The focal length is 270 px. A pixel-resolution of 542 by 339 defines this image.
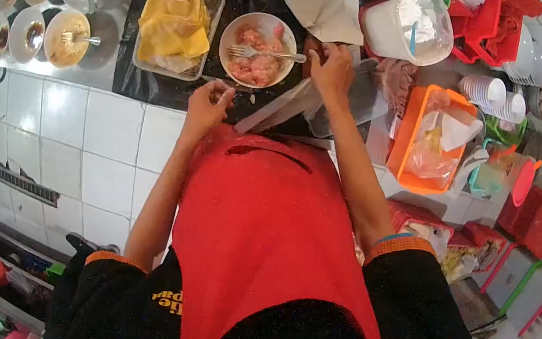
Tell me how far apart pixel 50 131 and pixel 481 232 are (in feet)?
12.60

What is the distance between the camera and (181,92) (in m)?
0.60

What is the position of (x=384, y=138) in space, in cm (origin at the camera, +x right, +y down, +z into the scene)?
(33.1, -8.8, 73.7)

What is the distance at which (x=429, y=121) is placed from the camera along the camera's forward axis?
623 millimetres

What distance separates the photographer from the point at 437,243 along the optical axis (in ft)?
5.63

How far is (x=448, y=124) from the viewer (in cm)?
57.6

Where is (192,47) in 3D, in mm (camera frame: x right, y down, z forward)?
(-167, -260, 520)

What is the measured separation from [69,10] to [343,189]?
0.81 metres

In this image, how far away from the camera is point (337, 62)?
0.52m

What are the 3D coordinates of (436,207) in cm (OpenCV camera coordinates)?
(147.3, 36.2, 207.5)

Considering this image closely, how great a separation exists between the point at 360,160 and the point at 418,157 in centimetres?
35.6

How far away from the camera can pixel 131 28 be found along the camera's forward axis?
0.53 m

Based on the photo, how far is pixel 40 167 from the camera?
139.5cm

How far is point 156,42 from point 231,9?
19.0 cm

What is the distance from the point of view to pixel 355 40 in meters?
0.54

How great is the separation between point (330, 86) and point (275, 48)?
159 millimetres

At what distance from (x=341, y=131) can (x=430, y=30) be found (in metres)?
0.36

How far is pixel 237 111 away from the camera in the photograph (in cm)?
66.6
